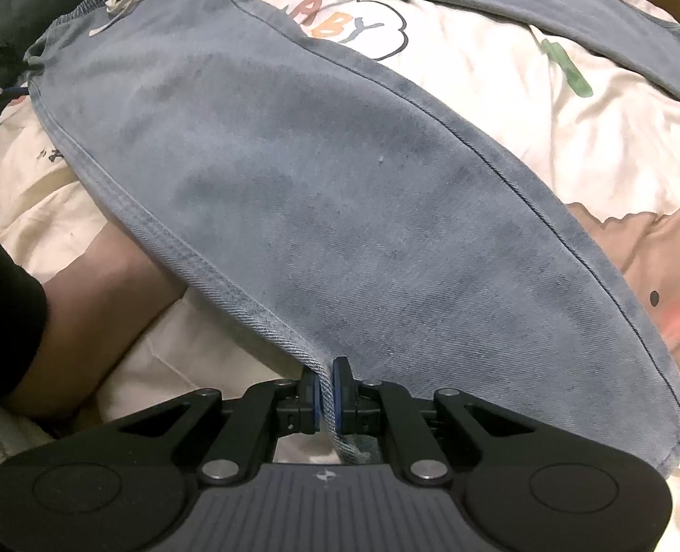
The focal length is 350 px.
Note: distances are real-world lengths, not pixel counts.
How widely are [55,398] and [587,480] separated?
0.26 m

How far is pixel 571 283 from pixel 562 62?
0.740 feet

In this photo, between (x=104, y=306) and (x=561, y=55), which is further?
(x=561, y=55)

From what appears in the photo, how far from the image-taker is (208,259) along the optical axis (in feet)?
0.65

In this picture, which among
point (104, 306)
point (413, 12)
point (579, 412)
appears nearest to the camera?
point (579, 412)

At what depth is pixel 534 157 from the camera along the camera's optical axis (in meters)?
0.21

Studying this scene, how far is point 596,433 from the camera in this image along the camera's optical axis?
148 millimetres

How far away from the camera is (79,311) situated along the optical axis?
6.75 inches

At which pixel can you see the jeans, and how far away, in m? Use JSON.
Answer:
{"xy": [332, 189], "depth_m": 0.201}

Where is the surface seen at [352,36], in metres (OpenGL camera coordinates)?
(0.012, 0.218, -0.269)

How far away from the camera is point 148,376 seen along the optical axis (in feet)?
0.64

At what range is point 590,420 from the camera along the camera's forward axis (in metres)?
0.15

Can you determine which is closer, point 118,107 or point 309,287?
point 309,287

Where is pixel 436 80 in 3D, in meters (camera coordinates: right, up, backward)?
(0.077, 0.155, -0.243)

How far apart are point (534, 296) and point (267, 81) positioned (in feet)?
0.74

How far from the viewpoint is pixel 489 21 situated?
265mm

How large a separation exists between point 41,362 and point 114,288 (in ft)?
0.23

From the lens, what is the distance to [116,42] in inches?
11.40
